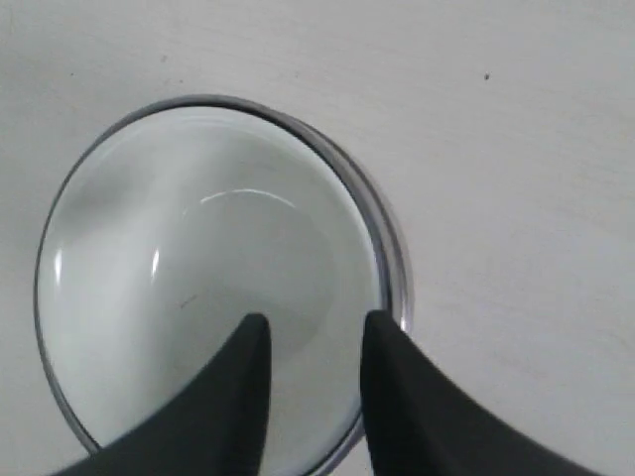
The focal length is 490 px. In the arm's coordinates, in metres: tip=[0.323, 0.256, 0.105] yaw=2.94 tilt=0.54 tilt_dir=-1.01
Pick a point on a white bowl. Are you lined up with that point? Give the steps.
White bowl: pixel (198, 279)
Where the gripper would land: (400, 297)
Error right in the picture ~ -0.088 m
Error up in the picture ~ 0.006 m
Picture right, in the arm's axes = (cos(yaw), sin(yaw)) = (cos(2.94), sin(2.94)) = (-0.980, 0.200)
Picture up, in the arm's axes = (-sin(yaw), cos(yaw)) = (-0.200, -0.980)
Move = error right * picture right + error up * picture up = -0.088 * (-0.980, 0.200) + 0.006 * (-0.200, -0.980) = (0.085, -0.023) m
Goal = tip + move = (0.323, 0.256) + (0.085, -0.023) = (0.408, 0.233) m
Length of the move = sqrt(0.085**2 + (-0.023)**2) = 0.088 m
Lined up (within 0.02 m)? 0.088 >= 0.02, so no
